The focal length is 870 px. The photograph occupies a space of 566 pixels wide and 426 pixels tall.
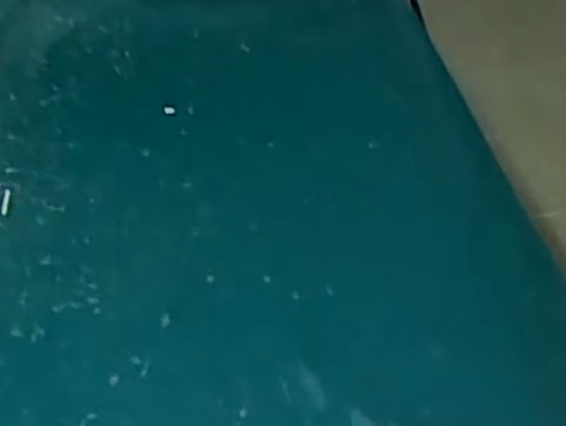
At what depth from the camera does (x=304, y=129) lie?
375 millimetres

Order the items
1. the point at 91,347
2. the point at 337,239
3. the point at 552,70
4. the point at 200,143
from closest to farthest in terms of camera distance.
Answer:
1. the point at 91,347
2. the point at 337,239
3. the point at 200,143
4. the point at 552,70

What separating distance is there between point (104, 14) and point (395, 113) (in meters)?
0.156

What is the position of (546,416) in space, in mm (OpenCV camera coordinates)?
(80, 62, 271)

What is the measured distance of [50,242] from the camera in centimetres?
32.5

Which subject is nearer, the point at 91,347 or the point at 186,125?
the point at 91,347

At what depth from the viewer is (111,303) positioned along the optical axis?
1.007ft

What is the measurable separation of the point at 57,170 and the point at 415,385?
0.170 meters

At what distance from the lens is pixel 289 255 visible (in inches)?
12.70

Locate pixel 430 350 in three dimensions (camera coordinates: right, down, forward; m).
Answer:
(0.049, 0.045, 0.292)

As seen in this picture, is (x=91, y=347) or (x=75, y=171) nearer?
(x=91, y=347)

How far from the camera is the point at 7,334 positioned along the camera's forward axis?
0.974 feet

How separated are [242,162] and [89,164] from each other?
0.063 m

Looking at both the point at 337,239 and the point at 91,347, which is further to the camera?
the point at 337,239

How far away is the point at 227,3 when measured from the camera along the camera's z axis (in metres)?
0.440

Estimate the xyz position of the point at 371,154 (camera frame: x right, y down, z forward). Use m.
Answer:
(0.036, -0.024, 0.362)

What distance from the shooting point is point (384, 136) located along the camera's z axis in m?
0.369

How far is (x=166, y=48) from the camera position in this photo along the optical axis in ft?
1.347

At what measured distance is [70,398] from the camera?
0.913ft

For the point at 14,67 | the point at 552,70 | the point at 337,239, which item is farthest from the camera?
the point at 552,70

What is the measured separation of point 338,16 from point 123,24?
0.106 meters

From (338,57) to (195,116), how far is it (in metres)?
0.081

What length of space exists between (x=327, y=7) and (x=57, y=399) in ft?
0.803
